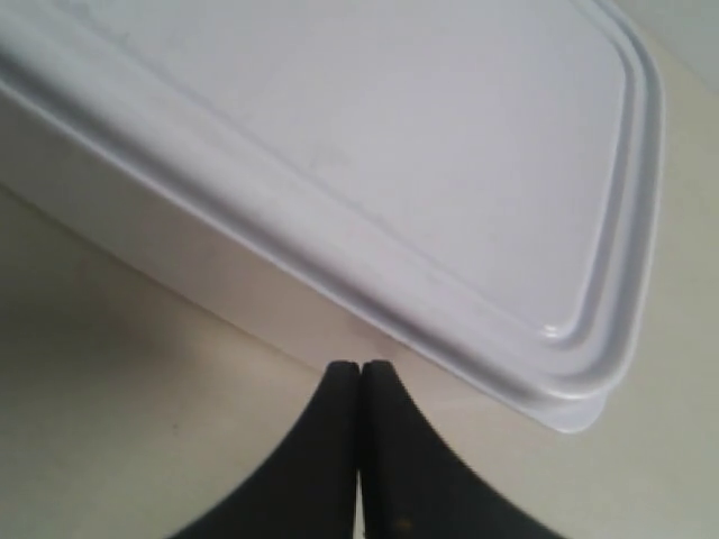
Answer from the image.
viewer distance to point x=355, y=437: 91 mm.
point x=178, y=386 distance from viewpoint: 140 mm.
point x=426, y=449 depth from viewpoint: 82 mm.
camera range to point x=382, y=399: 97 mm.
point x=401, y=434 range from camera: 86 mm.
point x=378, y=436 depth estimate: 86 mm.
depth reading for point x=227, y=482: 139 mm.
